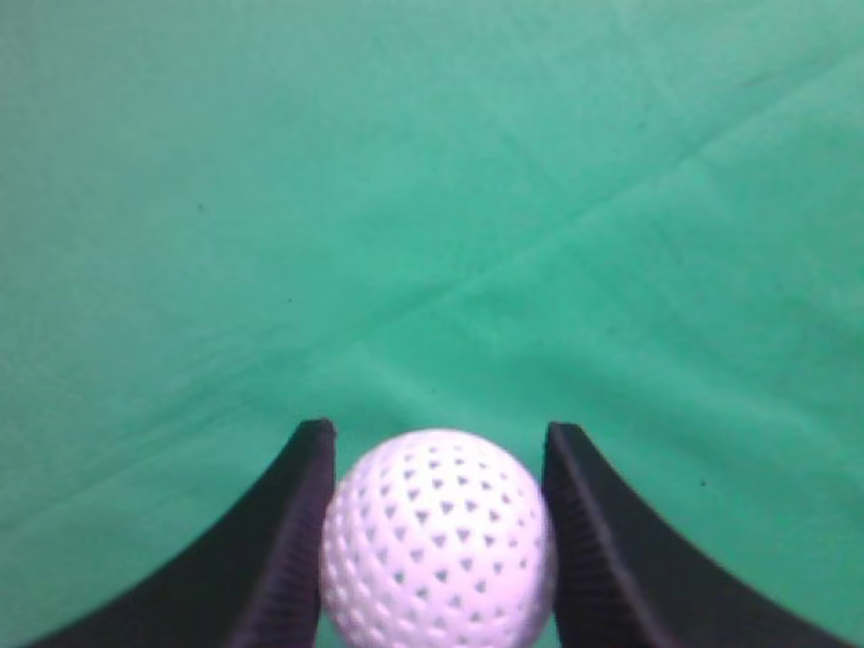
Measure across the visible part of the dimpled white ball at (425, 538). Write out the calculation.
Actual size ≈ 3.4 cm
Opposite edges: (323, 538), (550, 538)
Size in the image = 550 - 323 = 227 px
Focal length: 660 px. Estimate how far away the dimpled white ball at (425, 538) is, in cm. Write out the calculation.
Distance from the camera = focal length × actual size / size in the image = 660 × 3.4 / 227 = 9.9 cm
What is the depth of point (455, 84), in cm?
22.1
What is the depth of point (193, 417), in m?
0.228
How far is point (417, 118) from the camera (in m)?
0.222
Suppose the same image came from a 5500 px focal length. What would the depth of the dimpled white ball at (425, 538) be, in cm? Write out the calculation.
Distance from the camera = focal length × actual size / size in the image = 5500 × 3.4 / 227 = 82.4 cm
